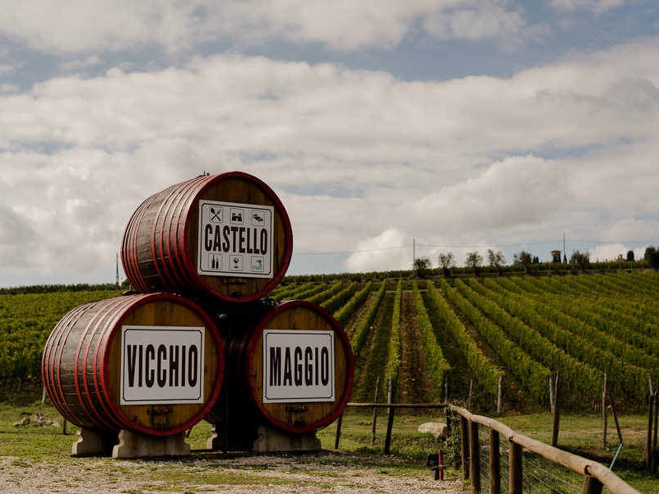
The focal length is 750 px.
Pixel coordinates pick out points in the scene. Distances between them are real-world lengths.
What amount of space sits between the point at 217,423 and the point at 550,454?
7781 millimetres

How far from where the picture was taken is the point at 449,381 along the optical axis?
87.3 ft

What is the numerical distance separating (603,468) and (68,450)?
9091mm

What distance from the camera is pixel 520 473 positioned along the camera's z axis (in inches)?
200

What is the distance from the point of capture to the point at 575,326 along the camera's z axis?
32448 mm

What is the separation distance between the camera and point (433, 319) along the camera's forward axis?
1639 inches

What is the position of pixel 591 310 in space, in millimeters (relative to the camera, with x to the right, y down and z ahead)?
(12985, 3146, 37399)

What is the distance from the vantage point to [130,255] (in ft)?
36.7

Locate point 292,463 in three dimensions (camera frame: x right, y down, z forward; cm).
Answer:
(-48, 281, 966)

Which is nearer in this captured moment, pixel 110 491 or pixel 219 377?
pixel 110 491

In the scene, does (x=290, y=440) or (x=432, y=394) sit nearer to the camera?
(x=290, y=440)

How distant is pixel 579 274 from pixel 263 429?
6140 centimetres

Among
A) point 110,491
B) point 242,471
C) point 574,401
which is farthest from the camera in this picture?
point 574,401

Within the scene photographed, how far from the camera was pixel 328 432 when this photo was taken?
1711 cm

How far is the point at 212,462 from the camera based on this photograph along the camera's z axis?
31.5ft

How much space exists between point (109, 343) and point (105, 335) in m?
0.13

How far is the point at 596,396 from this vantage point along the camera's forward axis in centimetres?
2462

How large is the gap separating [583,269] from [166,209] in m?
65.7

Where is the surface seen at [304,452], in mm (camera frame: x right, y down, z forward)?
(-363, 3017, 10972)

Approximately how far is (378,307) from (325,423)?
35149 millimetres

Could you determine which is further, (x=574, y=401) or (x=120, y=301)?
(x=574, y=401)

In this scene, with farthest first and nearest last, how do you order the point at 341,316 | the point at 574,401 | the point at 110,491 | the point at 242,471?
the point at 341,316 → the point at 574,401 → the point at 242,471 → the point at 110,491

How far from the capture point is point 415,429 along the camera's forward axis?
18.5 m
